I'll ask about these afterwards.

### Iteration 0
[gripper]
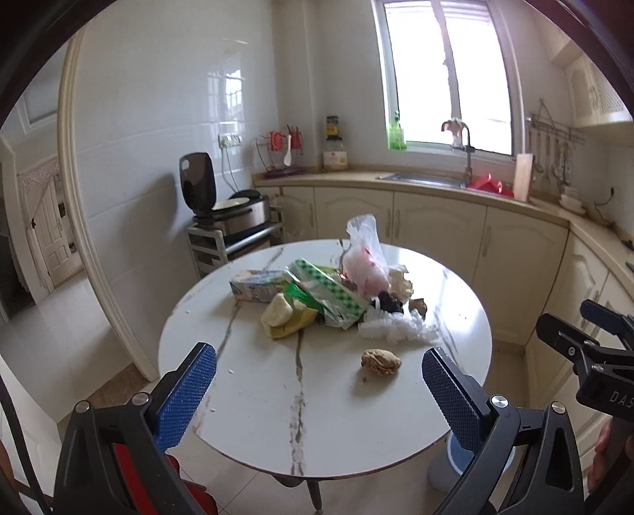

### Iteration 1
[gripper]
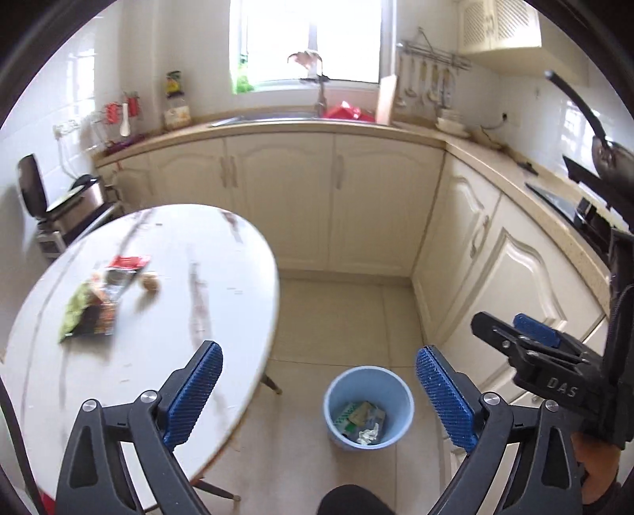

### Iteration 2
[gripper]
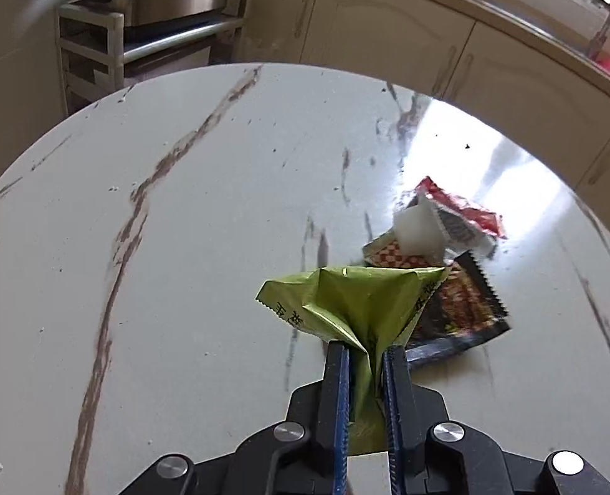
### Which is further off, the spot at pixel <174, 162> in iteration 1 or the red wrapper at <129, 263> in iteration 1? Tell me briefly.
The spot at pixel <174, 162> in iteration 1, it's more distant.

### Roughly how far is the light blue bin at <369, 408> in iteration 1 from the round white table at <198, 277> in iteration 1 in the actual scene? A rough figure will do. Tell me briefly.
Somewhere around 28in.

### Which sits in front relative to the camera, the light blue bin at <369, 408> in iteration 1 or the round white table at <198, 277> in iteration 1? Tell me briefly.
That would be the round white table.

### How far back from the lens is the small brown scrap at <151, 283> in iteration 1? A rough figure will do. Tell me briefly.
It's about 10in away.

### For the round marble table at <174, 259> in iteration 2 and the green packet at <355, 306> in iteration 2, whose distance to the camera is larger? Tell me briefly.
Looks like the round marble table.

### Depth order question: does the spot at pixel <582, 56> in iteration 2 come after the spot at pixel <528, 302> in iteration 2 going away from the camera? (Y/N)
Y

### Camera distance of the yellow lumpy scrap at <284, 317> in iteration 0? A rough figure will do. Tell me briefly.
About 13in.

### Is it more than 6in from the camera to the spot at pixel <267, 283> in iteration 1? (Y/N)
Y

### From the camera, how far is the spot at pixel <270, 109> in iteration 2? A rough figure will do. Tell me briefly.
Maybe 14in.

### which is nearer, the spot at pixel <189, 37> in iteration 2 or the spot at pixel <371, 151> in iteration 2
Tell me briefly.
The closer one is the spot at pixel <371, 151> in iteration 2.

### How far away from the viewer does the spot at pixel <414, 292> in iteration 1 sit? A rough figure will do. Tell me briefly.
The camera is 48in from the spot at pixel <414, 292> in iteration 1.

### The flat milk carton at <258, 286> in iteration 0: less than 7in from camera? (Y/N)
N

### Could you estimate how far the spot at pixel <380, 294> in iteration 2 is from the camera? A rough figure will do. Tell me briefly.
Maybe 5in.

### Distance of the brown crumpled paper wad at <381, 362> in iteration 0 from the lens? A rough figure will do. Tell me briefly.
10in from the camera.

